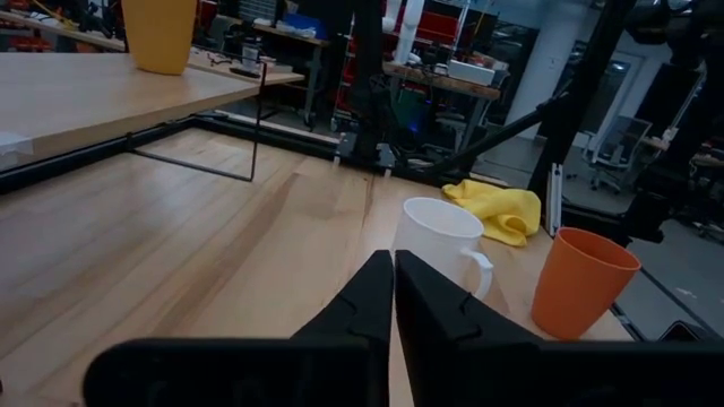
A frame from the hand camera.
Estimate the distance from the camera to the point at (275, 196).
=> Roughly 554 millimetres
Give the depth of the point at (70, 365) relative to the camera.
=> Roughly 245 millimetres
Camera-to-point at (613, 20) range?
=> Roughly 620 millimetres
